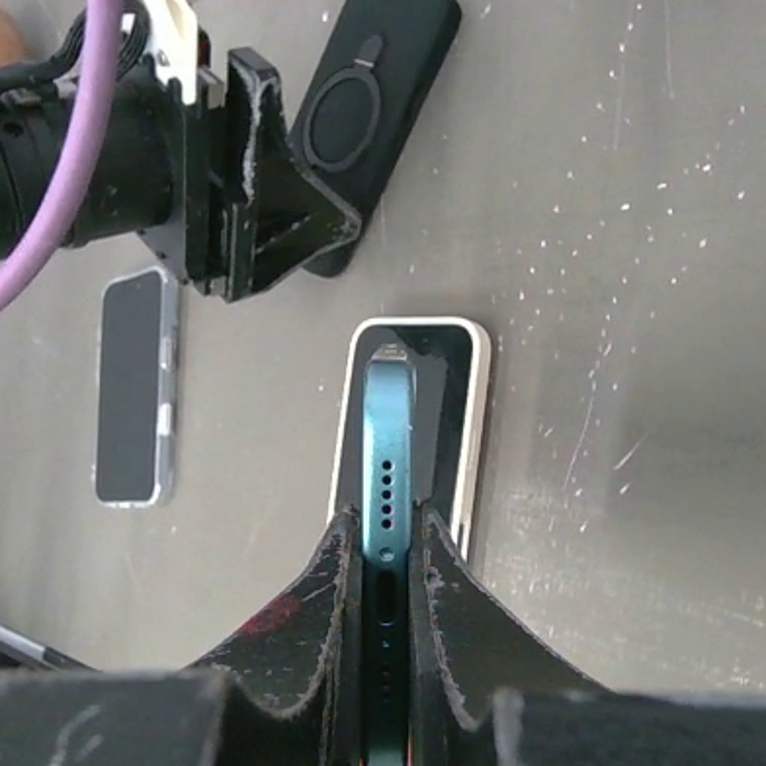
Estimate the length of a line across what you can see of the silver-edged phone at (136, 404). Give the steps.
True span ≈ 14.9 cm
Edge pixels: (133, 507), (140, 273)
Apparent span = sqrt((140 - 133)^2 + (507 - 273)^2) = 234 px
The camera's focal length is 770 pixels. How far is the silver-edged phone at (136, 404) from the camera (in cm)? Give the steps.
Distance = focal length * true span / apparent span = 770 * 14.9 / 234 = 49.0 cm
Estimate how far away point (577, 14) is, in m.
0.326
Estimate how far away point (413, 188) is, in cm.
37.3
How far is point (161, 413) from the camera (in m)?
0.465
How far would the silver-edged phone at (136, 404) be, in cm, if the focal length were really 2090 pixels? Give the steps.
Distance = focal length * true span / apparent span = 2090 * 14.9 / 234 = 133.1 cm
